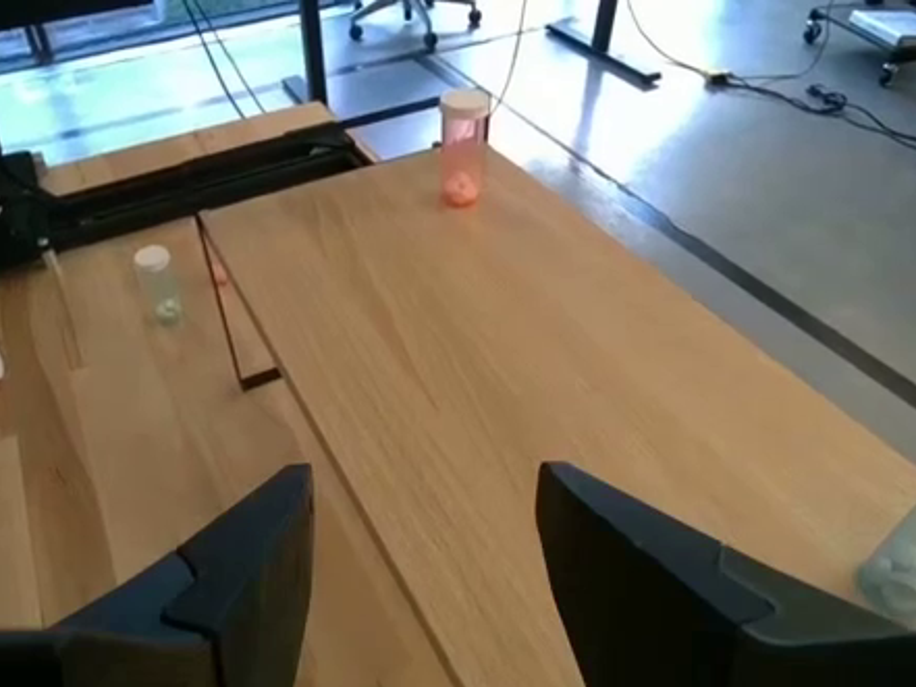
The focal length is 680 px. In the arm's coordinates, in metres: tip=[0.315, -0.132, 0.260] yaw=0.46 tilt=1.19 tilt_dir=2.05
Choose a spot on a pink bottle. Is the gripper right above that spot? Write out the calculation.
Pink bottle: at (468, 102)
Spot straight below the gripper: below the picture
Gap right in the picture ~ 0.037 m
Gap up in the picture ~ 0.296 m
Picture right, in the arm's axes = (cos(yaw), sin(yaw)) = (cos(0.46), sin(0.46)) = (0.896, 0.444)
Picture up, in the arm's axes = (-sin(yaw), cos(yaw)) = (-0.444, 0.896)
Move = gap right * picture right + gap up * picture up = 0.037 * (0.896, 0.444) + 0.296 * (-0.444, 0.896) = (-0.098, 0.282) m
New position = tip + move = (0.315, -0.132) + (-0.098, 0.282) = (0.217, 0.150) m
Length of the move = sqrt((-0.098)**2 + 0.282**2) = 0.299 m
Lined up (within 0.02 m)? 0.299 >= 0.02, so no
